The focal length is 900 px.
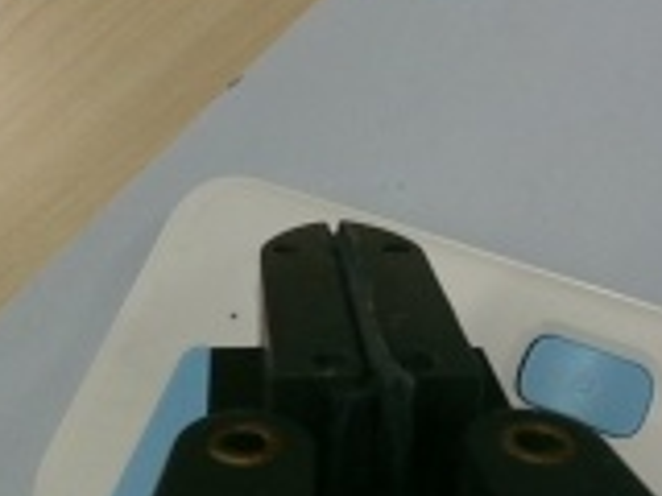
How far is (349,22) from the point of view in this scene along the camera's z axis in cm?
20.4

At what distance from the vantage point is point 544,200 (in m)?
0.180

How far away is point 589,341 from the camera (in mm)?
136

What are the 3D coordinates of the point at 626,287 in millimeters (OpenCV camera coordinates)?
(54, 7, 170)

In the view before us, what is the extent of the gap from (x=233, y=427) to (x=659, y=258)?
11.9cm

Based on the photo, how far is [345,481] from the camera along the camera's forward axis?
81 millimetres

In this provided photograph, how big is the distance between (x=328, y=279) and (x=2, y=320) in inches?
4.55

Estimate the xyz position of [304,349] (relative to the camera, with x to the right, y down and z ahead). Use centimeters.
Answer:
(-0.3, 0.9, 8.4)

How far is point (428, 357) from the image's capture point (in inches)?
3.27

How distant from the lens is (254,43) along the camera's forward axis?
9.30 inches

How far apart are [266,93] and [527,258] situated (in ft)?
0.224

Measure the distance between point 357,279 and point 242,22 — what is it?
0.511ft

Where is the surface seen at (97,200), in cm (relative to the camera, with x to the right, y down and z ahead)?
(-6.0, -1.2, 22.6)

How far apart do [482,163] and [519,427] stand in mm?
115

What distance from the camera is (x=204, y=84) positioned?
23.4 centimetres

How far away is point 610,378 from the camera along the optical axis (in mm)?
133

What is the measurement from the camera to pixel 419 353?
83 millimetres
